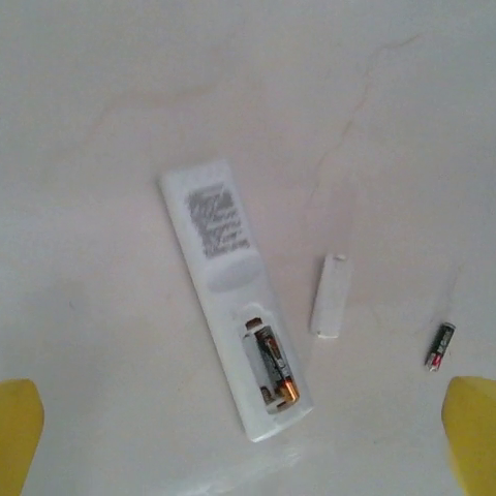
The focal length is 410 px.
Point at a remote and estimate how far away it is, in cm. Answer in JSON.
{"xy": [213, 258], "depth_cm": 26.1}
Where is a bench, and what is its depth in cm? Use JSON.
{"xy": [59, 124], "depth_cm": 24.6}
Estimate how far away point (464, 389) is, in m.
0.09
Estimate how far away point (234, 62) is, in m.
0.30
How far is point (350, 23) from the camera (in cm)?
35.0
